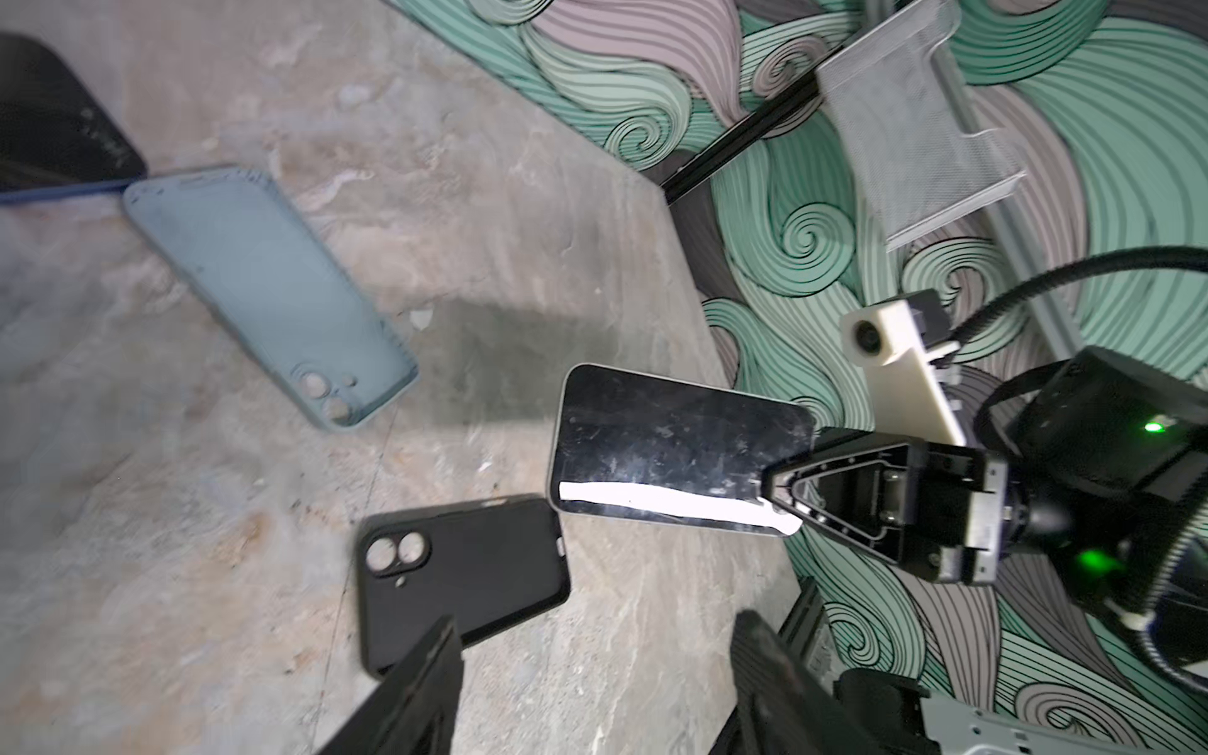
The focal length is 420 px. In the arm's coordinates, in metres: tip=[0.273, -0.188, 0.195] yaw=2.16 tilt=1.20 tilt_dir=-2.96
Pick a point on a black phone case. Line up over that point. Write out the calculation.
Black phone case: pixel (488, 575)
Spot straight below the gripper: (311, 660)
Offset right in the picture ≈ 0.093 m
Offset up in the picture ≈ 0.047 m
Picture right, in the arm's axes = (cos(yaw), sin(yaw)) = (cos(2.16), sin(2.16)) = (-0.556, 0.831)
Picture up, in the arm's axes = (-sin(yaw), cos(yaw)) = (-0.831, -0.556)
Move = offset right × picture right + offset up × picture up = 0.093 × (-0.556, 0.831) + 0.047 × (-0.831, -0.556) = (-0.091, 0.051) m
Goal = tip + move = (0.273, -0.188) + (-0.091, 0.051) = (0.182, -0.137) m
Length of the move = √((-0.091)² + 0.051²) = 0.104 m
Lined up to begin with (within 0.02 m)? 0.104 ≥ 0.02, so no
